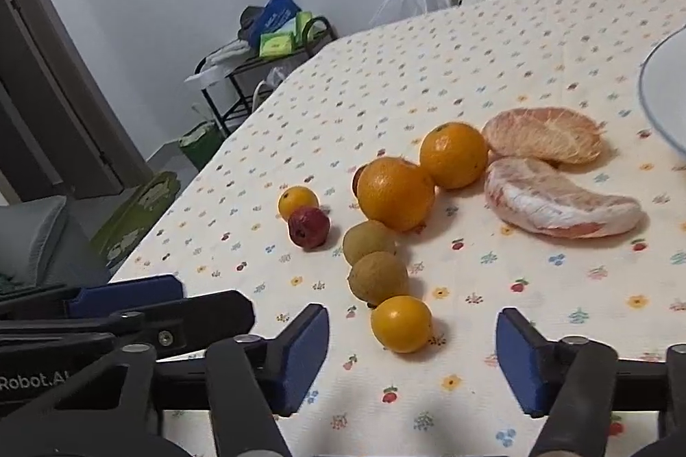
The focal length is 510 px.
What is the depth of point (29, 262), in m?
1.201
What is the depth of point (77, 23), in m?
2.200
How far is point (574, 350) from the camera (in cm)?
9.5
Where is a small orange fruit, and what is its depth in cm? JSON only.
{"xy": [455, 151], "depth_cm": 27.5}
